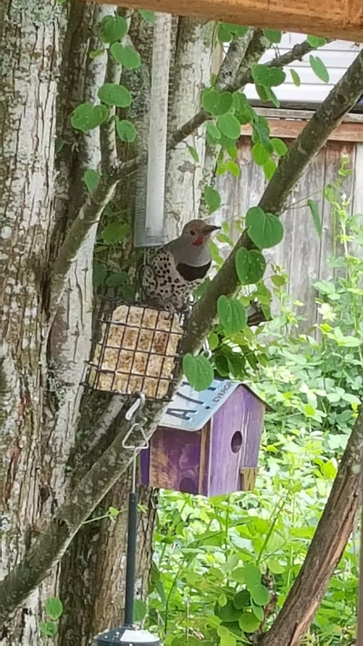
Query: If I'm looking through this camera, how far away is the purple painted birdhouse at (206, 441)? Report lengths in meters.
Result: roughly 2.308 meters
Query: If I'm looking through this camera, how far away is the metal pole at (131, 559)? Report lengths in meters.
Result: roughly 1.965 meters
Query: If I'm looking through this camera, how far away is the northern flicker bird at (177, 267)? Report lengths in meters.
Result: roughly 2.176 meters
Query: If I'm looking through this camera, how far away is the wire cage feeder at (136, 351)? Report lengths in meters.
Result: roughly 2.159 meters
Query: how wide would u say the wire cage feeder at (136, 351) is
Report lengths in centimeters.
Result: roughly 14.0 centimeters
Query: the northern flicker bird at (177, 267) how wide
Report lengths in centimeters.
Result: roughly 8.6 centimeters
